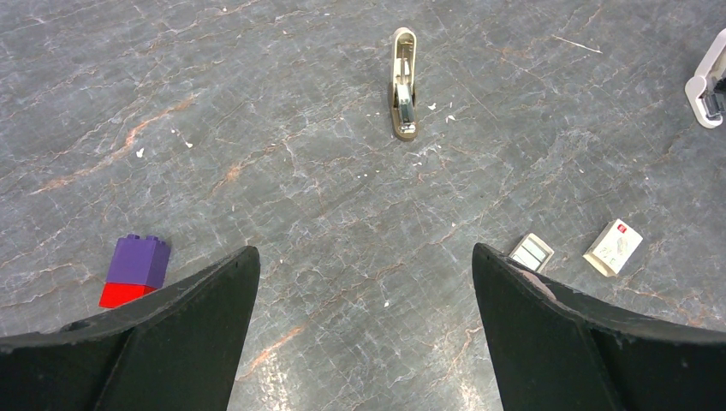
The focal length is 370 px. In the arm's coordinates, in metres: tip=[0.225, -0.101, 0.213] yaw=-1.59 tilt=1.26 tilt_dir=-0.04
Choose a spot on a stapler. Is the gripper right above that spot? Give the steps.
Stapler: pixel (401, 90)
Where the gripper would land: (348, 308)
Error right in the picture ~ 0.053 m
Error up in the picture ~ 0.225 m
Picture right, in the arm's axes = (cos(yaw), sin(yaw)) = (cos(-1.59), sin(-1.59)) = (-0.019, -1.000)
Picture up, in the arm's axes = (-sin(yaw), cos(yaw)) = (1.000, -0.019)
Move = error right * picture right + error up * picture up = 0.053 * (-0.019, -1.000) + 0.225 * (1.000, -0.019) = (0.224, -0.057) m
New position = tip + move = (0.225, -0.101) + (0.224, -0.057) = (0.449, -0.158) m
Length of the move = sqrt(0.224**2 + (-0.057)**2) = 0.231 m
Lined up (within 0.02 m)? 0.231 >= 0.02, so no
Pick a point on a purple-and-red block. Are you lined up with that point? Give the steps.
Purple-and-red block: pixel (139, 261)
Where the gripper would land: (348, 308)
Error right in the picture ~ -0.176 m
Error up in the picture ~ 0.033 m
Picture right, in the arm's axes = (cos(yaw), sin(yaw)) = (cos(-1.59), sin(-1.59)) = (-0.019, -1.000)
Picture up, in the arm's axes = (-sin(yaw), cos(yaw)) = (1.000, -0.019)
Move = error right * picture right + error up * picture up = -0.176 * (-0.019, -1.000) + 0.033 * (1.000, -0.019) = (0.036, 0.175) m
New position = tip + move = (0.225, -0.101) + (0.036, 0.175) = (0.261, 0.074) m
Length of the move = sqrt(0.036**2 + 0.175**2) = 0.179 m
Lined up (within 0.02 m)? 0.179 >= 0.02, so no
